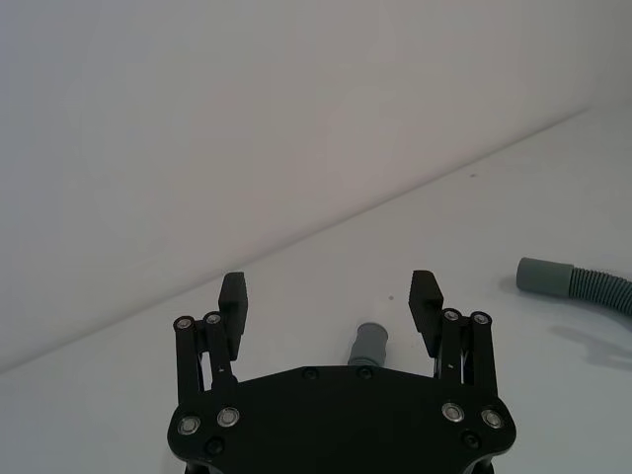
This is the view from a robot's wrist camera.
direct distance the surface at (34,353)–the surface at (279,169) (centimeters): 33
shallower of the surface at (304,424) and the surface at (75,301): surface at (304,424)
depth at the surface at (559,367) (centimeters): 27
